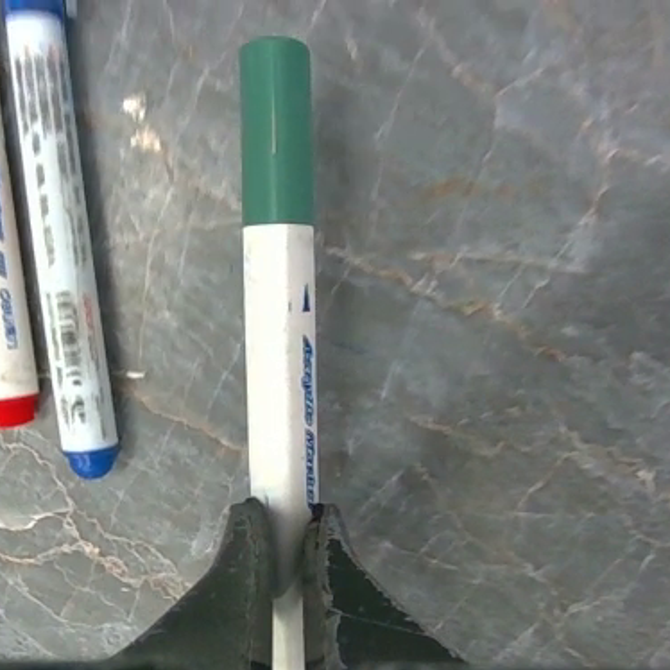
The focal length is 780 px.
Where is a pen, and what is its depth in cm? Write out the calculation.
Position in the image: (70, 344)
Opposite edges: (31, 241), (88, 235)
Size in pixels = √((88 - 31)² + (241 - 235)²) = 57 px
True size ≈ 1.1 cm
Distance = focal length × true size / size in pixels = 780 × 1.1 / 57 = 15.1 cm
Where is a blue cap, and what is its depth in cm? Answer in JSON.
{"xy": [92, 464], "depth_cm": 16.5}
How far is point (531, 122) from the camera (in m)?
0.156
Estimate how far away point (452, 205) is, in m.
0.160
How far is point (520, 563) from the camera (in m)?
0.174
